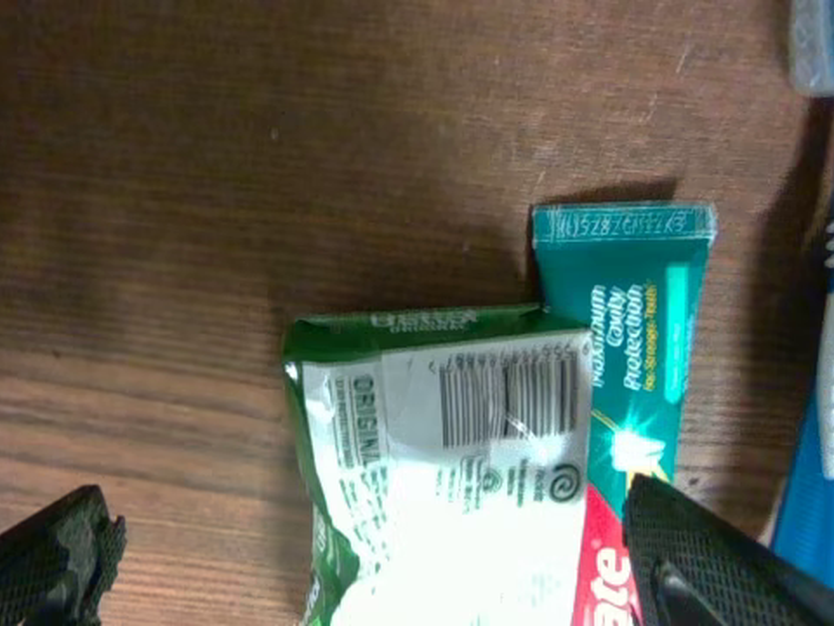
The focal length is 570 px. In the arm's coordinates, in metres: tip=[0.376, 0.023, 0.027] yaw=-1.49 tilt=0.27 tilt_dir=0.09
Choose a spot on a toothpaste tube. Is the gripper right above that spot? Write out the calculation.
Toothpaste tube: pixel (622, 253)
Where the gripper would land: (345, 506)
Offset right in the image ≈ 0.058 m
Offset up in the image ≈ 0.043 m
Image right, in the arm's axes = (cos(yaw), sin(yaw)) = (cos(-1.49), sin(-1.49)) = (0.081, -0.997)
Image up, in the arm's axes = (-sin(yaw), cos(yaw)) = (0.997, 0.081)
Move = offset right * image right + offset up * image up = 0.058 * (0.081, -0.997) + 0.043 * (0.997, 0.081) = (0.048, -0.054) m
Goal = tip + move = (0.376, 0.023) + (0.048, -0.054) = (0.424, -0.031) m
Distance to move = sqrt(0.048^2 + (-0.054)^2) = 0.072 m
Lined up (within 0.02 m)? 0.072 >= 0.02, so no
